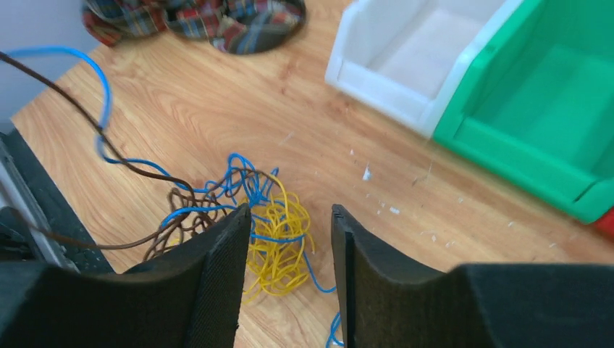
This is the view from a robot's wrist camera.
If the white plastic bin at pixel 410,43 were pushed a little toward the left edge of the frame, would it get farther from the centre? No.
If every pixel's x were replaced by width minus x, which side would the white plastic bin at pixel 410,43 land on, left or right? Left.
